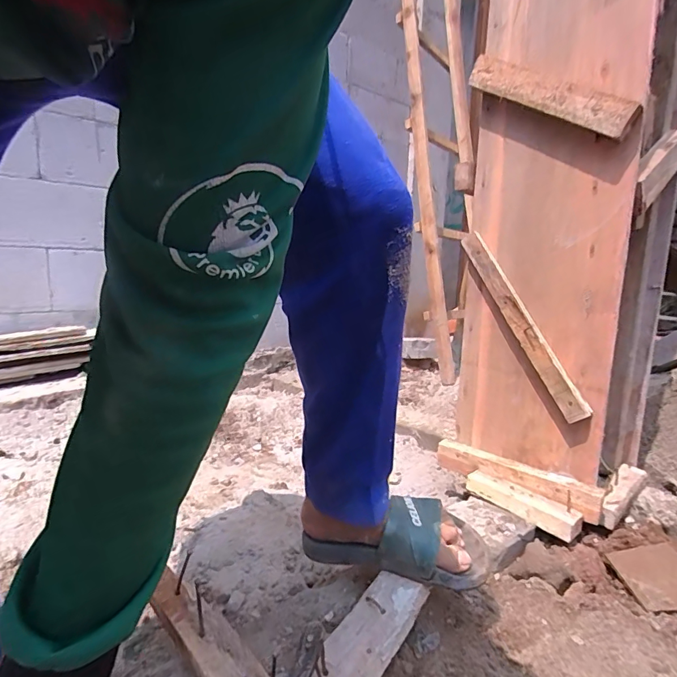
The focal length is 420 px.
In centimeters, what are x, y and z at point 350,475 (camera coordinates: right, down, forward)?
(1.4, 16.1, 49.9)

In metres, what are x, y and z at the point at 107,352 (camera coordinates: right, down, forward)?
(-0.128, 0.008, 0.236)

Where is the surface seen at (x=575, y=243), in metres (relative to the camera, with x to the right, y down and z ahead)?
(0.447, -0.180, 0.801)

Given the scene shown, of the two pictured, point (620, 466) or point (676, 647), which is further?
point (620, 466)

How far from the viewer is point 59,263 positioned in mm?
1371

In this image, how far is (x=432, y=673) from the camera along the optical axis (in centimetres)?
49.4

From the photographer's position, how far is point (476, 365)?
97.3 cm

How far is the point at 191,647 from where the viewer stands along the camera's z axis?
0.460 meters

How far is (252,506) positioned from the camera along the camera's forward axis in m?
0.871

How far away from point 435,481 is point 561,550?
40.1 cm

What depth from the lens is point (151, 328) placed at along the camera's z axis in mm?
214

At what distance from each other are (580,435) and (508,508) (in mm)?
198

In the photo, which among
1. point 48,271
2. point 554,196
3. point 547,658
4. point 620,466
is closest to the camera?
point 547,658

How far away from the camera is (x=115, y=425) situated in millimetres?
226

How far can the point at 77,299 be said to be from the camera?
1.406 m

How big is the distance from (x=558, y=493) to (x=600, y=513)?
0.072 m

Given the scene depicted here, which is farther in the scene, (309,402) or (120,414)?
(309,402)

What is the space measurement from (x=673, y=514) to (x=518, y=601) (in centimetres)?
49.6

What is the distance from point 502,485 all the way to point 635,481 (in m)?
0.340

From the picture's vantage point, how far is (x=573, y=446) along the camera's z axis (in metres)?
0.820

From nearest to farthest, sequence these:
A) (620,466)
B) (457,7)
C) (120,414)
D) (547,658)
(120,414)
(547,658)
(620,466)
(457,7)

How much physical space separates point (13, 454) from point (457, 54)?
7.567 ft

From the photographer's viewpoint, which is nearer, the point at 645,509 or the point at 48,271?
the point at 645,509
